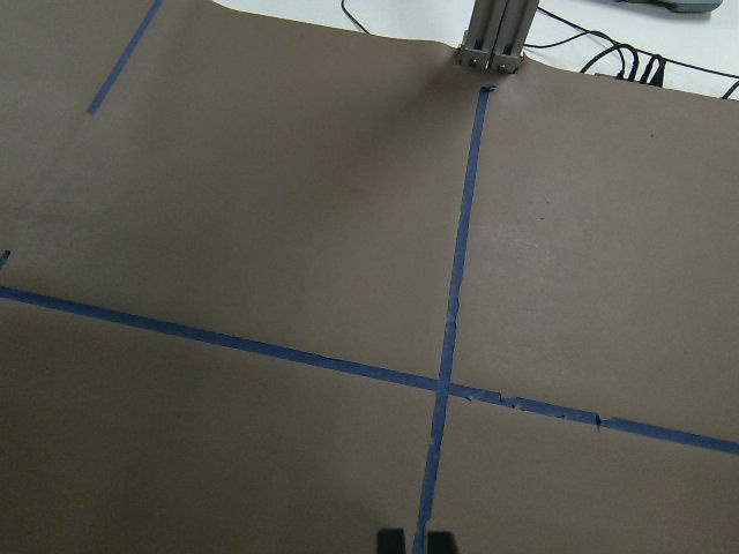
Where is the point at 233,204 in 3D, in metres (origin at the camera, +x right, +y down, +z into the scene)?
(-0.131, -0.067, 0.510)

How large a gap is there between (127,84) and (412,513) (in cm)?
51.4

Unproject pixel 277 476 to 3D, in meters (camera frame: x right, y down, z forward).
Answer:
(-0.070, 0.150, 0.398)

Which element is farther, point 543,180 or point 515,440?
point 543,180

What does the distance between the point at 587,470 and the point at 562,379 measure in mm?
72

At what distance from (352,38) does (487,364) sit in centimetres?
41.3

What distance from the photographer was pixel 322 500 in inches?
15.45

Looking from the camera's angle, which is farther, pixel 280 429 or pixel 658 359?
pixel 658 359

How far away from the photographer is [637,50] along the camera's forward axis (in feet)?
2.587

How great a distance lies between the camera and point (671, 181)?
1.800ft

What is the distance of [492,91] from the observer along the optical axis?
0.597m

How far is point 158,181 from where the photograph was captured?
518 mm

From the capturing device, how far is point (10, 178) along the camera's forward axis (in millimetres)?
512

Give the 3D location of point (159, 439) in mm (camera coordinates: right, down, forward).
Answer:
(-161, 125, 407)

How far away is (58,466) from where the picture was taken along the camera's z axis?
0.394 m

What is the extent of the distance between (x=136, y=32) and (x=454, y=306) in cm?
48.2

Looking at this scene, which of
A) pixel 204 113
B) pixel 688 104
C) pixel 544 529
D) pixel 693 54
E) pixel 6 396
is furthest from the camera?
pixel 693 54

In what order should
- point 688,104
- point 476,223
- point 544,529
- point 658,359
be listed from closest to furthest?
point 544,529 → point 658,359 → point 476,223 → point 688,104

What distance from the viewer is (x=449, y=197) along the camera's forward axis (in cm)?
52.6

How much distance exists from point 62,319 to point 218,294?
0.422 ft

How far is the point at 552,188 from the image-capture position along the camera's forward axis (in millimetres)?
537

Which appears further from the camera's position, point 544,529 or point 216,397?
point 216,397

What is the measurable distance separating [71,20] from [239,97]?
23.7 cm
